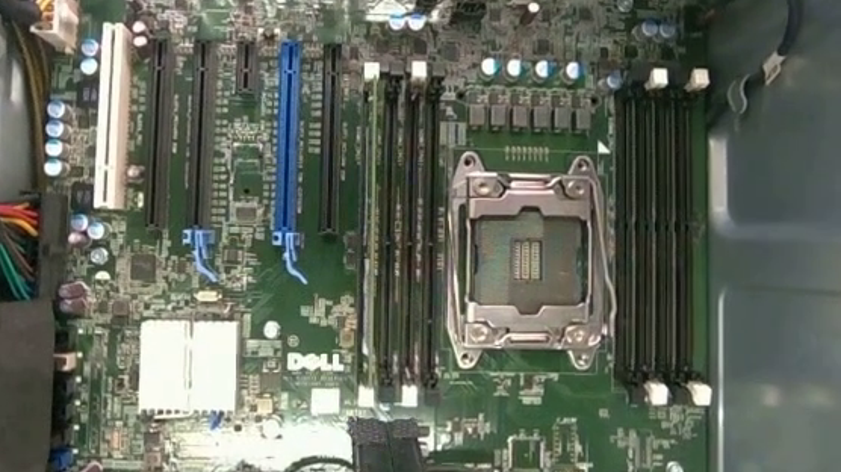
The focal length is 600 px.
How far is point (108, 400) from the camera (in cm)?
28.2
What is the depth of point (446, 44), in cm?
29.6
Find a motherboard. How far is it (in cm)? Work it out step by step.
Pixel: (395, 185)
Endpoints: (69, 243), (703, 236)
Apparent size = sqrt((703 - 69)^2 + (243 - 236)^2) = 634 px
True size: about 30.7 cm
Depth = focal length * true size / apparent size = 600 * 30.7 / 634 = 29.1 cm
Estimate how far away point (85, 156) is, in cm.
28.7
